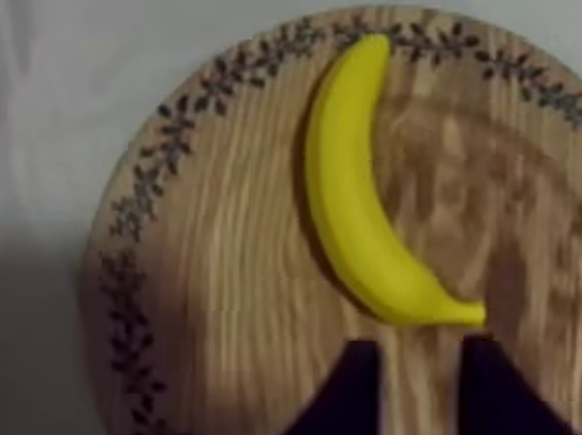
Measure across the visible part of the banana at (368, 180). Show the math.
Physical span ≈ 13.7 cm
Endpoints: (329, 71), (420, 323)
Span in the image = √((420 − 329)² + (323 − 71)²) = 268 px
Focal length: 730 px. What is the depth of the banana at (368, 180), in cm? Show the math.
Distance from the camera = focal length × physical span / span in the image = 730 × 13.7 / 268 = 37.3 cm
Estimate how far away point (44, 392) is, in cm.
32.9
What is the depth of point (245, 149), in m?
0.377
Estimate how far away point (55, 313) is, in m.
0.341
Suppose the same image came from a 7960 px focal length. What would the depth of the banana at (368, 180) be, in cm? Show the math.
Distance from the camera = focal length × physical span / span in the image = 7960 × 13.7 / 268 = 406.9 cm
